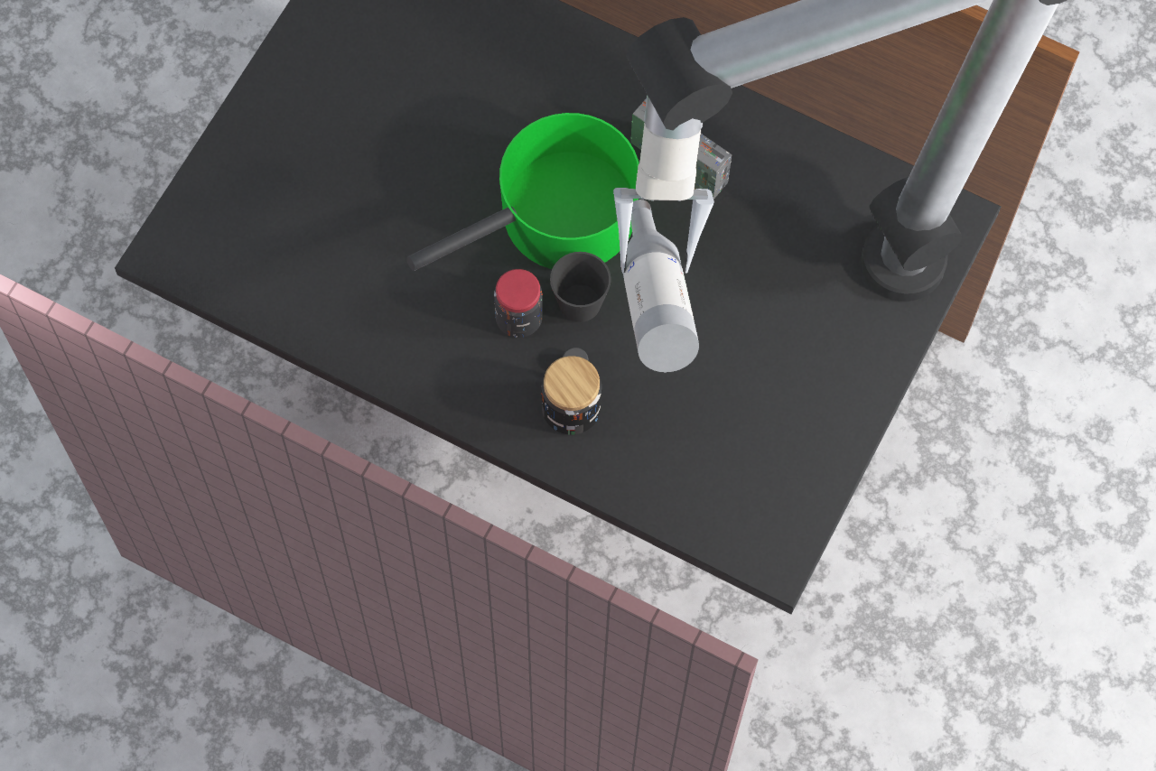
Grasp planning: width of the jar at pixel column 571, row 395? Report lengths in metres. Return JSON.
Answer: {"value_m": 0.08}
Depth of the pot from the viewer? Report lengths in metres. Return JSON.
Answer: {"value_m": 3.67}
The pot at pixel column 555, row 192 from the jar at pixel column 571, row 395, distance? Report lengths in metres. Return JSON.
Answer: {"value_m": 0.37}
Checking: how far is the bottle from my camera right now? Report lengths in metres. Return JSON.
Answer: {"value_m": 3.13}
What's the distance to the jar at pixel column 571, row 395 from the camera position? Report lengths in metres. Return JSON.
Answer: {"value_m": 3.45}
